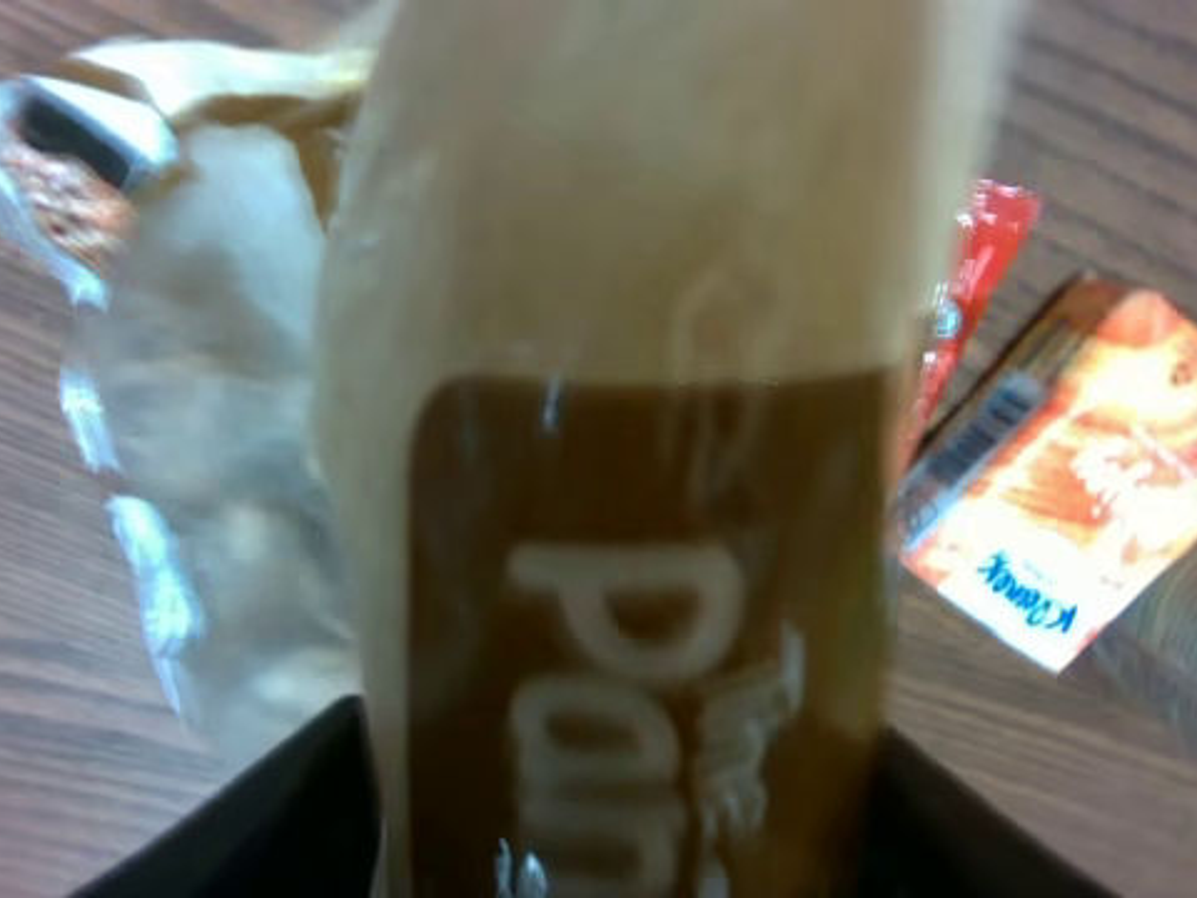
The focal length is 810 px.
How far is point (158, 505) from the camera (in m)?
0.19
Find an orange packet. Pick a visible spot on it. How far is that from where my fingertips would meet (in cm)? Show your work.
Where the fingertips would meet: at (609, 743), depth ≈ 9.5 cm
Orange packet: at (1120, 435), depth ≈ 16.5 cm
Ahead = object depth - fingertip depth = 16.5 - 9.5 = 7.0 cm
Right of the fingertips ≈ 10.5 cm
Down from the fingertips ≈ -3.7 cm
Distance = √(ahead² + right² + down²) = √(7.0² + 10.5² + (-3.7)²) = 13.2 cm
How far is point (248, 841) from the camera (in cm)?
6.2
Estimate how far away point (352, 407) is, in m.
0.17
